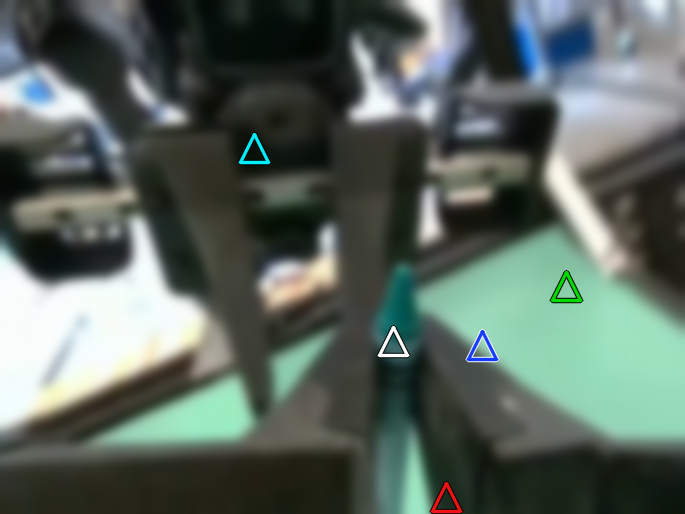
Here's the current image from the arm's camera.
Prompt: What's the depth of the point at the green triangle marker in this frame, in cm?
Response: 48 cm

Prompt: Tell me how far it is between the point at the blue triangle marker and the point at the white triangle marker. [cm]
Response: 40 cm

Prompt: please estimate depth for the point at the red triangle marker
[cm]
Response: 7 cm

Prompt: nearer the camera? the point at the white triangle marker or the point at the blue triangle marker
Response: the point at the white triangle marker

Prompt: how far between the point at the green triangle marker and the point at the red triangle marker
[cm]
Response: 46 cm

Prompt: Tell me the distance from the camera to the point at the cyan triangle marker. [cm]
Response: 18 cm

